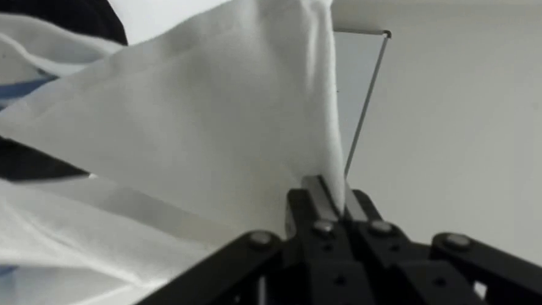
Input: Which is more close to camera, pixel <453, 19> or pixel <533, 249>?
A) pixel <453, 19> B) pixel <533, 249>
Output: B) pixel <533, 249>
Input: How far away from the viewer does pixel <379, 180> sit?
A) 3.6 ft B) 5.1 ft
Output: B) 5.1 ft
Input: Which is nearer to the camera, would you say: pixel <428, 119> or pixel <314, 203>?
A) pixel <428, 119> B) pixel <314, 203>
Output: B) pixel <314, 203>
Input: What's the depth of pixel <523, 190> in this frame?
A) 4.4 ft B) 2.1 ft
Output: A) 4.4 ft
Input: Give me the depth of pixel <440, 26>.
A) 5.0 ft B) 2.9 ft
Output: A) 5.0 ft
